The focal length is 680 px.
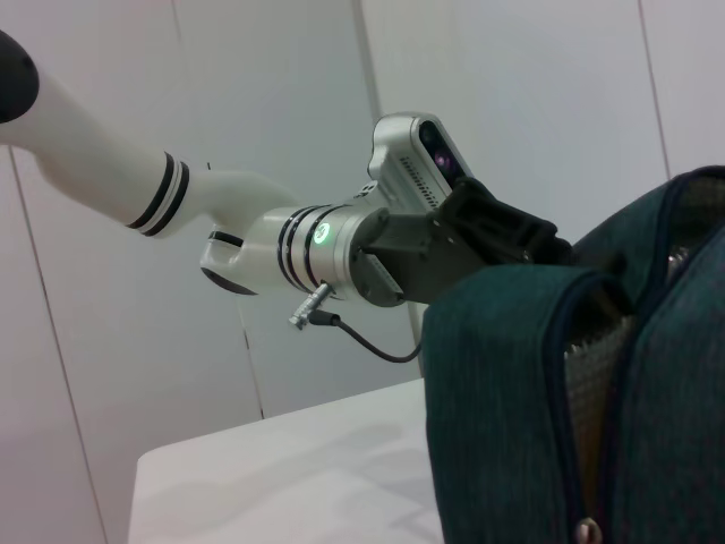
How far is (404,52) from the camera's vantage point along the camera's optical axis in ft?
4.16

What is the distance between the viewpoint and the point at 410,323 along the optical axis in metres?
1.55

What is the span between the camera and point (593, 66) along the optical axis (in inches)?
30.87

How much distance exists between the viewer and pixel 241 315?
4.902 ft

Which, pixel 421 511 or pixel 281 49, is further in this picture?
pixel 281 49

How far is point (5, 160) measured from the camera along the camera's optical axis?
139.3 cm

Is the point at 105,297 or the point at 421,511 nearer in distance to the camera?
the point at 421,511

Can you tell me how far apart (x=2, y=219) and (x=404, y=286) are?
129.5 cm

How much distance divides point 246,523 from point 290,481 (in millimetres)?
66

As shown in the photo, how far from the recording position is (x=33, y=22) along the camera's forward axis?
1360 mm

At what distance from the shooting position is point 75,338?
144.9cm

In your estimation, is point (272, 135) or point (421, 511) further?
point (272, 135)

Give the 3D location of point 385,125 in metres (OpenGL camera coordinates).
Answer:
(0.010, 0.094, -0.431)

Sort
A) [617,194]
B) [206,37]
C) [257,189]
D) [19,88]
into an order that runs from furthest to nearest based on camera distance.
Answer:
[206,37], [617,194], [257,189], [19,88]

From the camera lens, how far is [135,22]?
4.577 ft

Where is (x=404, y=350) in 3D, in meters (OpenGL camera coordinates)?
(0.079, -0.172, -1.555)

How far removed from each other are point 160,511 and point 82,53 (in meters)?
1.11

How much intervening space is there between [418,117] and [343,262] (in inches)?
4.32

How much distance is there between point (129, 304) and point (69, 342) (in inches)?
5.72

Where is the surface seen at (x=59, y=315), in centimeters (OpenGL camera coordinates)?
(-64.6, -8.5, -143.9)

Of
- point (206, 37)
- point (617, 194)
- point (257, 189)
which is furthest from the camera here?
point (206, 37)

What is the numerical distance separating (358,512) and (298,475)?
0.10 m

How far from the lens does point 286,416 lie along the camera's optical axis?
75.4 centimetres
